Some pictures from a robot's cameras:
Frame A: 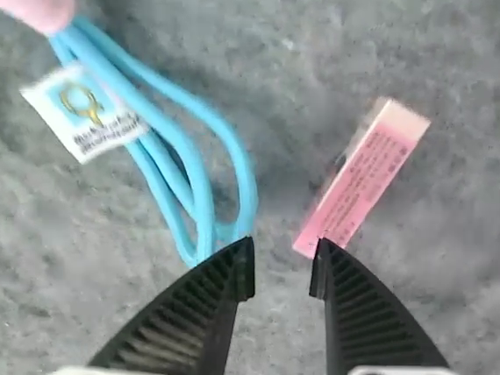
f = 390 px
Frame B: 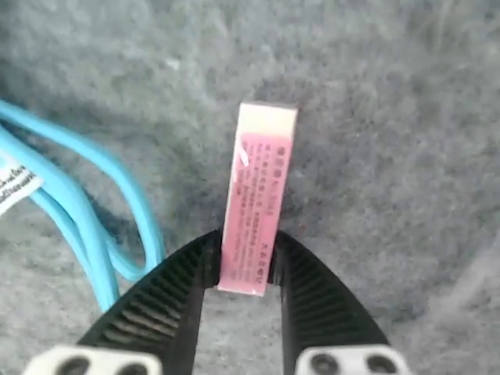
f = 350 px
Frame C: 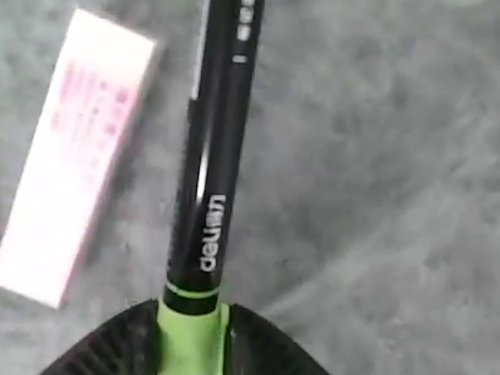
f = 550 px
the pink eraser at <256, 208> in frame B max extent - 62 millimeters
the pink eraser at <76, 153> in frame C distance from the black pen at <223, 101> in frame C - 33 millimeters
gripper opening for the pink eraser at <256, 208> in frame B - 16 millimeters
